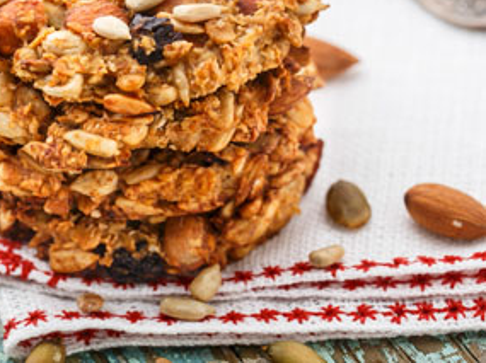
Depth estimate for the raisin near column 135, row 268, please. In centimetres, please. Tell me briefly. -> About 32 cm.
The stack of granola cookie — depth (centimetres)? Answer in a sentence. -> I'd say 30 cm.
